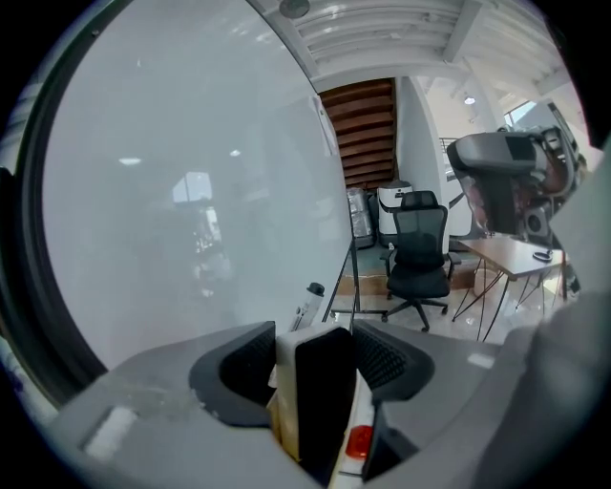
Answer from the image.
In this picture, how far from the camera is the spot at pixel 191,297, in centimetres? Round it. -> 8 centimetres
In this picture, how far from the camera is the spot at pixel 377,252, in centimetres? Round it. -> 222 centimetres
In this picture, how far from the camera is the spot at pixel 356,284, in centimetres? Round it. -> 123 centimetres
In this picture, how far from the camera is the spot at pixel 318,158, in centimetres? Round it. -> 41 centimetres
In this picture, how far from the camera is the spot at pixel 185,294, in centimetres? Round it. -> 8 centimetres
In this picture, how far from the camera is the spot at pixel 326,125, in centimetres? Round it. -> 55 centimetres
